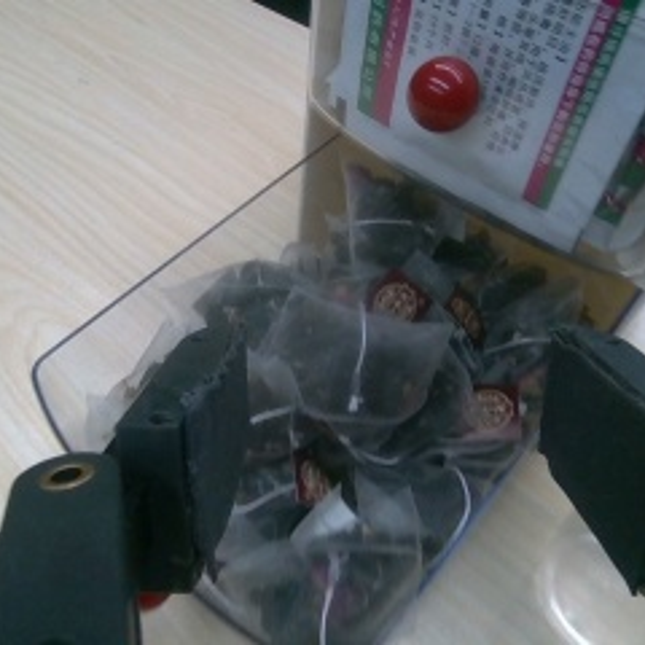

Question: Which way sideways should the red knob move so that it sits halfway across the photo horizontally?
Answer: Left

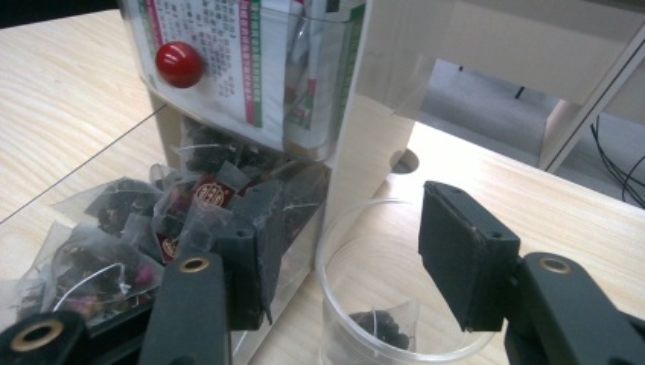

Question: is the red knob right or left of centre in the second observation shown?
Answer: Left

